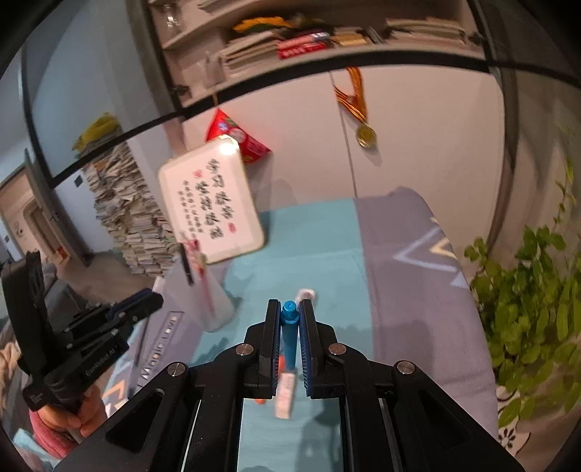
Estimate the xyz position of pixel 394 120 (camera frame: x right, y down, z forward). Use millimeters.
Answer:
(286, -344, 483)

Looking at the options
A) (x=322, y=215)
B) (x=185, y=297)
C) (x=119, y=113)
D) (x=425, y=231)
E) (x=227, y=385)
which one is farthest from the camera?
(x=119, y=113)

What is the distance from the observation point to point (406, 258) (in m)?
0.316

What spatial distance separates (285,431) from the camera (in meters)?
0.177

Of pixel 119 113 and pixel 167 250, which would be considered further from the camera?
pixel 167 250

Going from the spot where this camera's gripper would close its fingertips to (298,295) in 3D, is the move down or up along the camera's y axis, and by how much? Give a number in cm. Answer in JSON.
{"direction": "down", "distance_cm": 3.2}

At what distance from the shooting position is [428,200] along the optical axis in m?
0.603

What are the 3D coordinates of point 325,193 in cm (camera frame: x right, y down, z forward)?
(11.6, -17.3, 69.1)

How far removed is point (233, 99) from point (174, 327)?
0.614 metres

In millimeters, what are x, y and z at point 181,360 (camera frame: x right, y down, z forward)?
(-163, 170, 280)

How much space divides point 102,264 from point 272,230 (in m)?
2.614

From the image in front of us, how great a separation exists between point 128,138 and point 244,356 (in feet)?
2.143

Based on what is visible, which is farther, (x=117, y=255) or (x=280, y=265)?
(x=117, y=255)

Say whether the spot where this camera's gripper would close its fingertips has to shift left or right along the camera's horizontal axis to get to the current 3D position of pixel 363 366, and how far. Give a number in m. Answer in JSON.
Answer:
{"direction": "right", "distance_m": 0.025}

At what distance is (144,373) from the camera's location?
26.4 cm

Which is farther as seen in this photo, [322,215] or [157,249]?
[157,249]

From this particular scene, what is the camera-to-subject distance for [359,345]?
239 millimetres

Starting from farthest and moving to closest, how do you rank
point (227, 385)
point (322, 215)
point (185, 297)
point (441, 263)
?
point (322, 215), point (441, 263), point (185, 297), point (227, 385)

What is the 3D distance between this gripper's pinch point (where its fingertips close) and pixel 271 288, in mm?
227

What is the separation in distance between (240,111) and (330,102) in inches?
10.28

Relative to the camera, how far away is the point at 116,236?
4.183ft

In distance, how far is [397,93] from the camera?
1.416ft

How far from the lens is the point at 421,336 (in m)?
0.218

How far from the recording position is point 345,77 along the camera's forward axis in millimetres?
441

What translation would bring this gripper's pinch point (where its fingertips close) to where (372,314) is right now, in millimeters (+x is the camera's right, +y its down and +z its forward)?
(107, 50, 137)

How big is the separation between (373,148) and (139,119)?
2.538 feet

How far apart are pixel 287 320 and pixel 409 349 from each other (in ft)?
0.619
